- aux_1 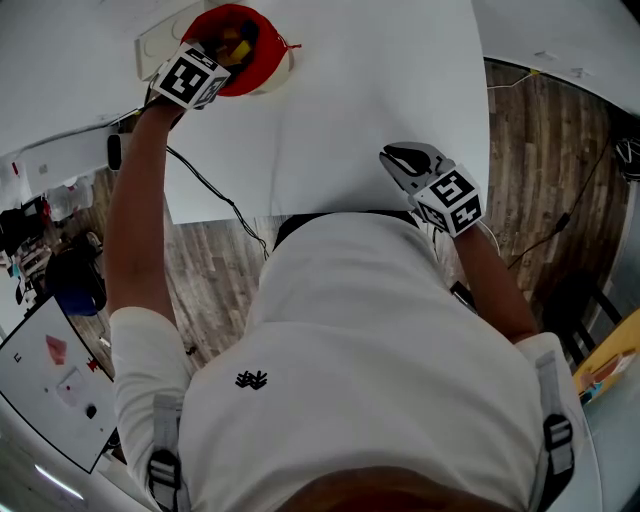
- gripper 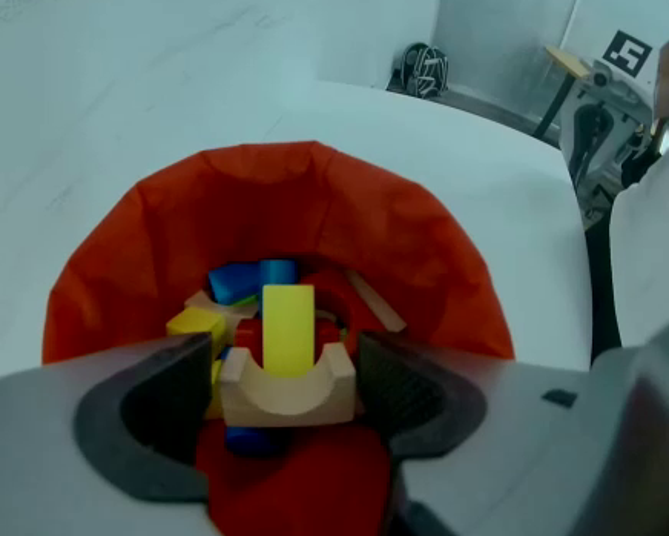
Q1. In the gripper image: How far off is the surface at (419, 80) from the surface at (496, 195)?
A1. 184.9cm

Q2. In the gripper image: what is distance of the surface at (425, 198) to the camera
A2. 9.2cm

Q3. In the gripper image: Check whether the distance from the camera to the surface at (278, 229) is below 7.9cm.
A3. No

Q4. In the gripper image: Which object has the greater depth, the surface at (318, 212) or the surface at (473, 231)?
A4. The surface at (473, 231)

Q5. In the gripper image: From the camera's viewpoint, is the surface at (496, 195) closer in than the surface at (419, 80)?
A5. Yes

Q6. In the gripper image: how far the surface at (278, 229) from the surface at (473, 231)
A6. 28.9cm

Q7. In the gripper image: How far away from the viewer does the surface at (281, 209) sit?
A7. 12.7cm

